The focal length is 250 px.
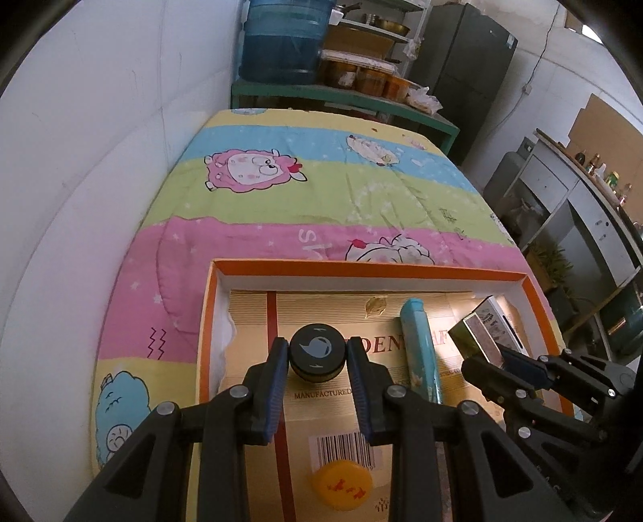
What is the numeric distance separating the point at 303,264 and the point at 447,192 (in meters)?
0.30

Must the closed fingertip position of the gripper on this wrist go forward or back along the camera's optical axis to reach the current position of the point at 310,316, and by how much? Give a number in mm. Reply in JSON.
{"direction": "forward", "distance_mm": 30}

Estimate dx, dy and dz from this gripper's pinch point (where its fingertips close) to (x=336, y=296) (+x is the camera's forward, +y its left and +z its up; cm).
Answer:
(4.3, -1.3, 2.3)

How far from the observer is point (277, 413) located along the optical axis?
0.262 ft

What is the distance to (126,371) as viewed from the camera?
4.49 inches

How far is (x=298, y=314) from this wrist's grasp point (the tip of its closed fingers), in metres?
0.04

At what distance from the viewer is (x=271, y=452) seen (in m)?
0.10

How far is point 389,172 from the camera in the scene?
0.31 meters

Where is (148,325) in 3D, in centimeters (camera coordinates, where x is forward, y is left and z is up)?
(13.6, 11.4, -3.0)

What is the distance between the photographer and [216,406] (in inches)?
2.70

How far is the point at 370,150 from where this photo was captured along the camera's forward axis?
352 millimetres

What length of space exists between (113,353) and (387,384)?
167 millimetres

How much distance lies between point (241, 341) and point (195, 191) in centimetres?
17.2

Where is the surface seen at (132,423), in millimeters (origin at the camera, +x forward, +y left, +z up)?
(97, 111, -85)

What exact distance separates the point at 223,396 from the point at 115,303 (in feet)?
0.46

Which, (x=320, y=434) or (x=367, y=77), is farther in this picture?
(x=367, y=77)

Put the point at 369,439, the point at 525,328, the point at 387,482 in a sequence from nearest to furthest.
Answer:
the point at 369,439, the point at 387,482, the point at 525,328

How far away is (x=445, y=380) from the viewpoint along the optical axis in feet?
0.48

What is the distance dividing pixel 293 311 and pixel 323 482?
107 mm

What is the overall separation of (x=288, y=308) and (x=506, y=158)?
178.4 cm

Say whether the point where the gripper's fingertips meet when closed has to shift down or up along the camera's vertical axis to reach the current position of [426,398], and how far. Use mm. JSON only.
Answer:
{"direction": "down", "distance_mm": 31}

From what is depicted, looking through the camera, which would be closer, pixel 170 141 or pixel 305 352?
pixel 305 352

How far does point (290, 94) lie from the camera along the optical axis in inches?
22.93

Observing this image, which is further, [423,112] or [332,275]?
[423,112]

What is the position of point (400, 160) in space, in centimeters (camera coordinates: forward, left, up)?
(35.5, -13.3, 19.6)

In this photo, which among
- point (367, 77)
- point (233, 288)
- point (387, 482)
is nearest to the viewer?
point (387, 482)

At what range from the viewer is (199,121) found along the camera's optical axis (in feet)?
1.09
